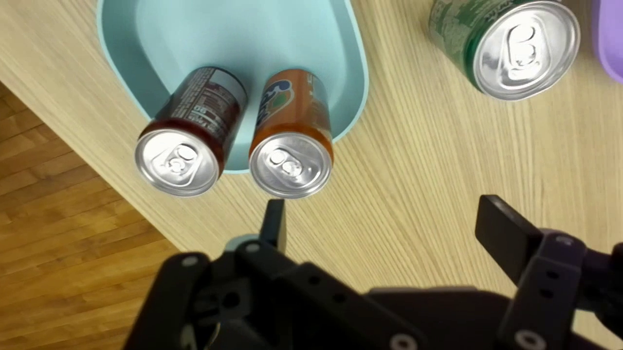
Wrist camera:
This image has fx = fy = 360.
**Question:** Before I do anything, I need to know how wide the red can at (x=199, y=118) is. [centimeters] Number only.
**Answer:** 5.3

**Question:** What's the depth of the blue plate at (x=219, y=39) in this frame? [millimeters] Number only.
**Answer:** 284

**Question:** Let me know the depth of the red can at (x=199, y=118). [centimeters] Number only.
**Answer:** 22.7

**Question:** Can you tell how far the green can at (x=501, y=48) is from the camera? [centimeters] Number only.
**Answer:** 19.2

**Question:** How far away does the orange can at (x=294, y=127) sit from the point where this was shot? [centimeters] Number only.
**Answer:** 21.9

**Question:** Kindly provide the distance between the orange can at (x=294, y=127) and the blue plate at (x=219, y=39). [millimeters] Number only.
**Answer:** 120

